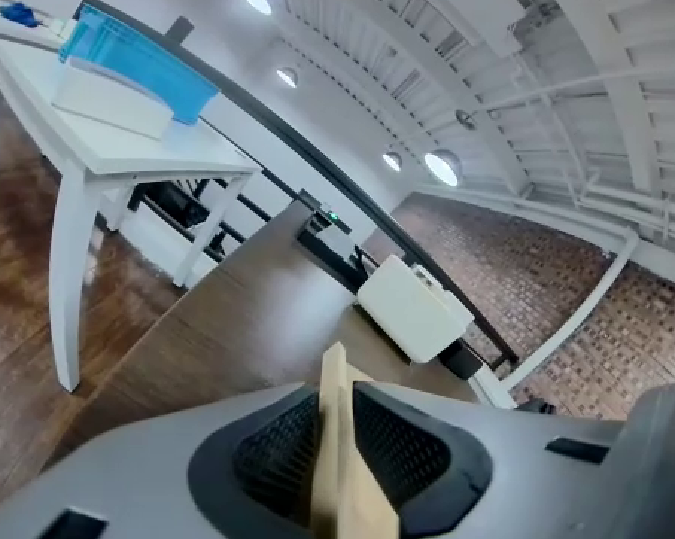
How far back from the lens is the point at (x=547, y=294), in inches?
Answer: Its depth is about 71.0in.
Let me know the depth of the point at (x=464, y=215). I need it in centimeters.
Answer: The point at (x=464, y=215) sits about 384.8cm away.
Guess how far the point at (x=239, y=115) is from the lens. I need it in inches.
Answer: Close to 192.8in.
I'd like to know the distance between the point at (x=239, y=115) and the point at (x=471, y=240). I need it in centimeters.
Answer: It's about 612.6cm.
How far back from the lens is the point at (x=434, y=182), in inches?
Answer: Looks like 218.6in.
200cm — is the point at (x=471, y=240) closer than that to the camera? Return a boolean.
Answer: false
